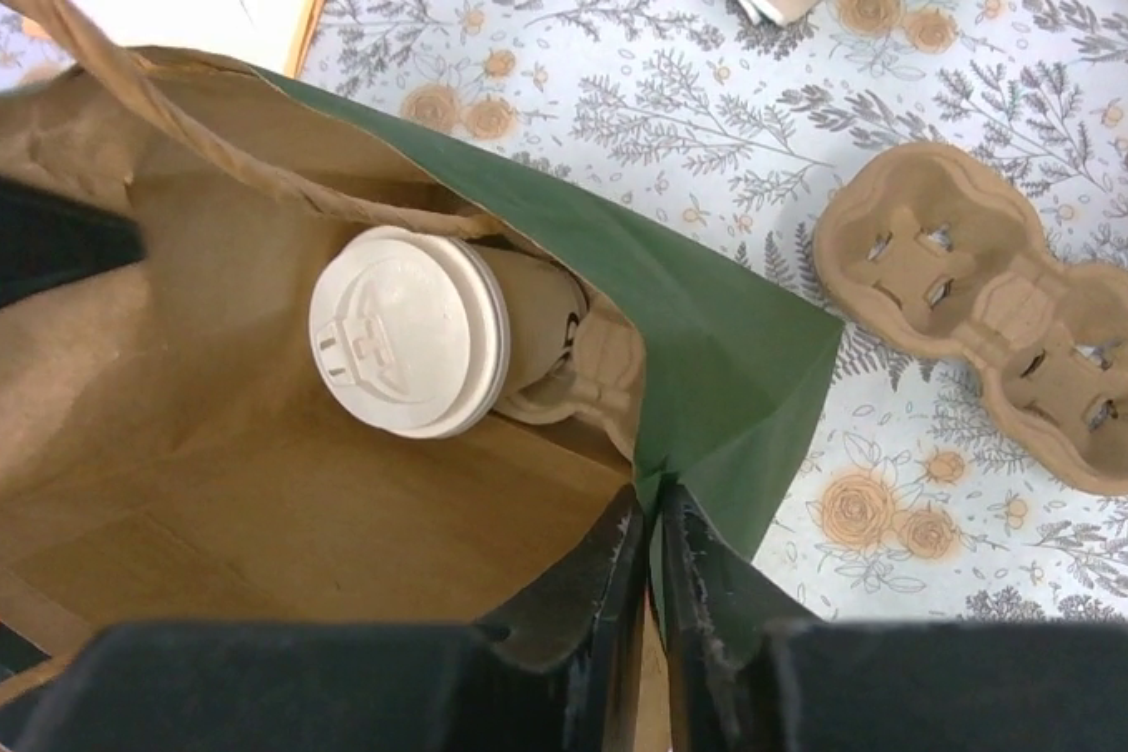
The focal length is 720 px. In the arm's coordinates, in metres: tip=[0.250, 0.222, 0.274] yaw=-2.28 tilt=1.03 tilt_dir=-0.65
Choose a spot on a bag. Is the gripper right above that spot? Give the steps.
Bag: at (171, 488)
Going straight down, the gripper lands at: (704, 508)
Error right in the picture: about -0.176 m
Error up in the picture: about 0.006 m
Picture right, in the arm's axes = (cos(yaw), sin(yaw)) = (cos(-2.28), sin(-2.28)) = (-0.651, -0.759)
Picture up, in the arm's axes = (-sin(yaw), cos(yaw)) = (0.759, -0.651)
Move = error right * picture right + error up * picture up = -0.176 * (-0.651, -0.759) + 0.006 * (0.759, -0.651) = (0.119, 0.130) m
Target = tip + move = (0.250, 0.222) + (0.119, 0.130) = (0.369, 0.352) m
Length of the move = sqrt(0.119^2 + 0.130^2) = 0.176 m
Lined up (within 0.02 m)? 0.176 >= 0.02, so no
